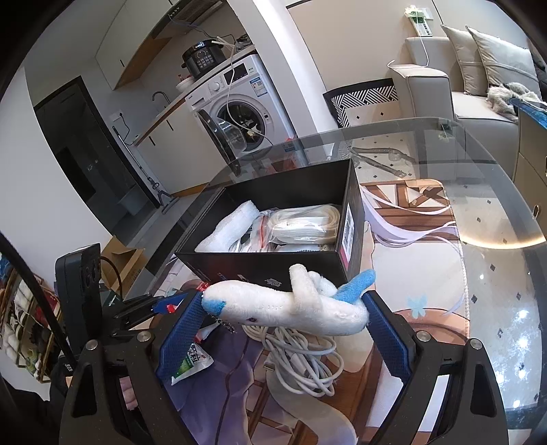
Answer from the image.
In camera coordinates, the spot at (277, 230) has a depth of 19.8 cm.
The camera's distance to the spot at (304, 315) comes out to 9.4 cm.
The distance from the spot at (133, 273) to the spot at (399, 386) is 135.5 cm.
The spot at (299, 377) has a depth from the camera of 10.8 cm.
